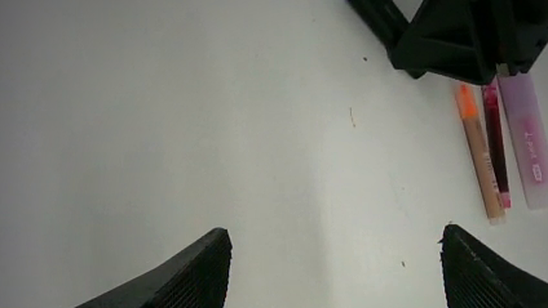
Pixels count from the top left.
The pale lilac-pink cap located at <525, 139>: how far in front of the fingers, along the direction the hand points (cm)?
18.7 centimeters

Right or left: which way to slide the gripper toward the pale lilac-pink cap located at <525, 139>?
right

